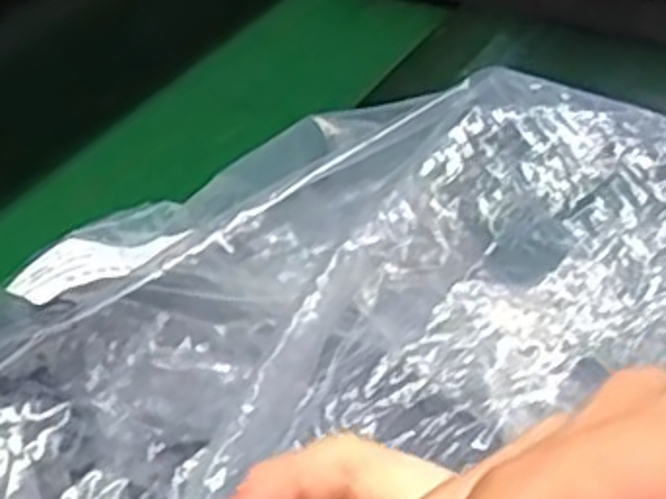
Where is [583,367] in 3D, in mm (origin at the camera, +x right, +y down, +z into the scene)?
(70, 33, 302)

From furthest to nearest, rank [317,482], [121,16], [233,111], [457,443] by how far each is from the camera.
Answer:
[121,16] → [233,111] → [457,443] → [317,482]

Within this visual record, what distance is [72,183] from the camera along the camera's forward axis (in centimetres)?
64.7

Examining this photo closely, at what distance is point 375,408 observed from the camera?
0.996ft

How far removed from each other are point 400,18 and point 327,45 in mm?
66

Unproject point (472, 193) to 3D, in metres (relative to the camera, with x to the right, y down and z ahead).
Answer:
(0.042, -0.017, 0.322)

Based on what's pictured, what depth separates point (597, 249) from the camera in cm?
31.7

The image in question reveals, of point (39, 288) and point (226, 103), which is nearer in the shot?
point (39, 288)

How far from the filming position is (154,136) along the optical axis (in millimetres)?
667

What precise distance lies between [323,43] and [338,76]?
35 millimetres

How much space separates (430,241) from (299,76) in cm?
39.4

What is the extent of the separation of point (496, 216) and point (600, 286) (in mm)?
37

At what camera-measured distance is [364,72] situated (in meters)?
0.713

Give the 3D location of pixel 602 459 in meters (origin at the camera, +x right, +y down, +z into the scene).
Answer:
(0.035, 0.027, 0.142)

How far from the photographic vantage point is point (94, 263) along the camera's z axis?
0.430 metres

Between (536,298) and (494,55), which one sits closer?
(536,298)

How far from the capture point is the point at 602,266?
31.3cm

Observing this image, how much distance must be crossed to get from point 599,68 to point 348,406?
0.486 metres

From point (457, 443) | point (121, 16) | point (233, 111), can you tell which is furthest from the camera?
point (121, 16)

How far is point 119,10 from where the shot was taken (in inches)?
40.56

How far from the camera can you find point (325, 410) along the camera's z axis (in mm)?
308

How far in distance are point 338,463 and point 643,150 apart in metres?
0.188

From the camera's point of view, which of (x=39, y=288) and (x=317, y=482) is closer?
(x=317, y=482)
